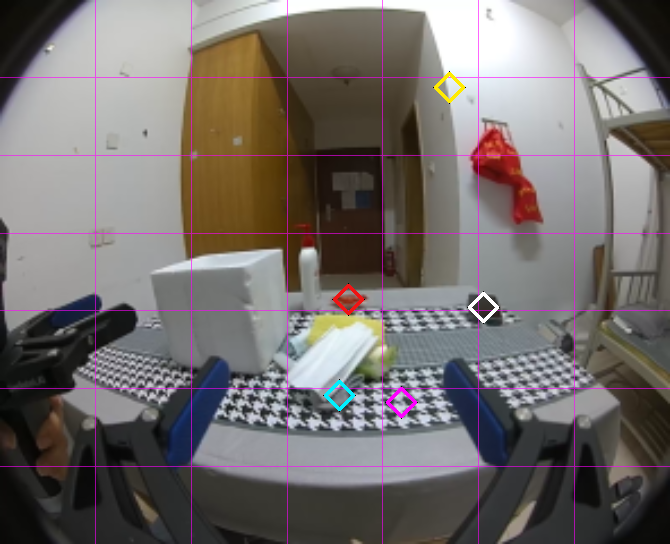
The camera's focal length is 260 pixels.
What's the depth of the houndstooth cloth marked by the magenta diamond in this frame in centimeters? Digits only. 27.7
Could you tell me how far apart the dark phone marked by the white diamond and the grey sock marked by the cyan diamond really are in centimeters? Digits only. 40.3
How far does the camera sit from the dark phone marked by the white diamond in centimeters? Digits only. 50.4
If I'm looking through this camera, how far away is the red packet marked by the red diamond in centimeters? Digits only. 58.9
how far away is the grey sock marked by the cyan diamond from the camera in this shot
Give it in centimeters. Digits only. 28.0
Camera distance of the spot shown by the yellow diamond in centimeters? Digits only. 111.2
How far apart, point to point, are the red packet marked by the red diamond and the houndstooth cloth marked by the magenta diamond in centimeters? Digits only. 33.2
